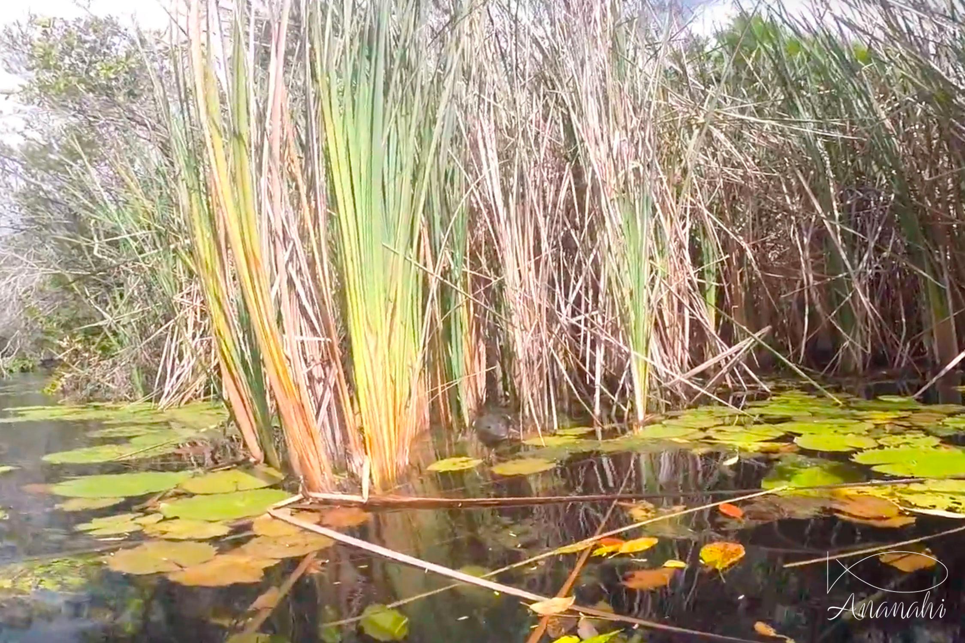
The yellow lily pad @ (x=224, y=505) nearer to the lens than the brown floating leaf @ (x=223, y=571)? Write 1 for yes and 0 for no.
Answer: 0
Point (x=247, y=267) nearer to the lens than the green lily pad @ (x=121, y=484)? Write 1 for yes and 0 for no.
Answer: 1
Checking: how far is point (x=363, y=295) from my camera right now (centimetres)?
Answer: about 196.9 centimetres
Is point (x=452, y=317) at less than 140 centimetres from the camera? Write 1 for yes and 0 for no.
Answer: 0
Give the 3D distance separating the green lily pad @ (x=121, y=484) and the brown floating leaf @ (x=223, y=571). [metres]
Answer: about 0.624 metres
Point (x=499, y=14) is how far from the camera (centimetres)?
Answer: about 256.4 centimetres
